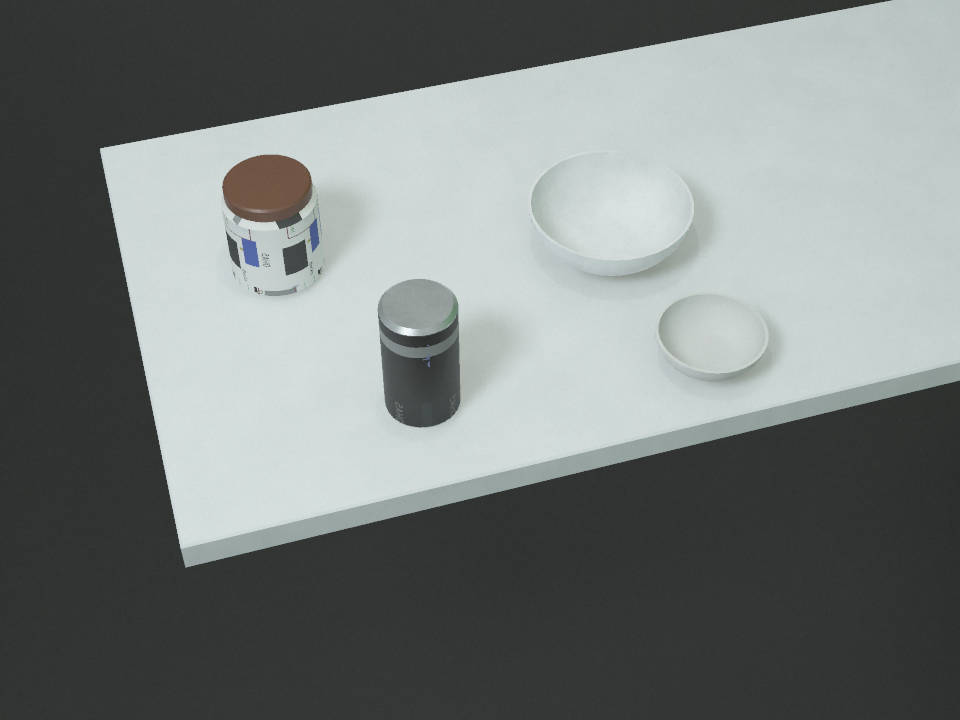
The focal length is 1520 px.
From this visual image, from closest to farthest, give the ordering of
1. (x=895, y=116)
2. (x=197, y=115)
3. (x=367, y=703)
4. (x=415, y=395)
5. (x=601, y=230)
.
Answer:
(x=415, y=395)
(x=601, y=230)
(x=895, y=116)
(x=367, y=703)
(x=197, y=115)

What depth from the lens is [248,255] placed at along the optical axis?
1381 mm

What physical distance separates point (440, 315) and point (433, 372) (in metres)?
0.053

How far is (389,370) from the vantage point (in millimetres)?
1269

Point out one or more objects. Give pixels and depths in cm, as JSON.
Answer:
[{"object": "can", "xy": [420, 352], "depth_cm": 123.6}]

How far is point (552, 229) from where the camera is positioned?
1.461 metres

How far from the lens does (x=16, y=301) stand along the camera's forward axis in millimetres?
2359

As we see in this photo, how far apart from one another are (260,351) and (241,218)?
0.120 meters

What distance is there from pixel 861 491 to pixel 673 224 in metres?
0.792

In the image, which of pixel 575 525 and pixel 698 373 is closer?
pixel 698 373

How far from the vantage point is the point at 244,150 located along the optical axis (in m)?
1.566

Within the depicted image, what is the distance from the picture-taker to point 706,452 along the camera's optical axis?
2.146 meters

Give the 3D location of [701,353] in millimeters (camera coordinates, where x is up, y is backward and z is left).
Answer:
(6, -1363, -198)

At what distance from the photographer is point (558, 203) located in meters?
1.477

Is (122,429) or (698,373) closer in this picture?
(698,373)

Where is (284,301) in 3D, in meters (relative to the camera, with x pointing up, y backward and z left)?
(0.054, -1.417, 0.182)

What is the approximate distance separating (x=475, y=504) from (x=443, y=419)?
79.3cm

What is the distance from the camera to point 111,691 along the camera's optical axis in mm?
1892
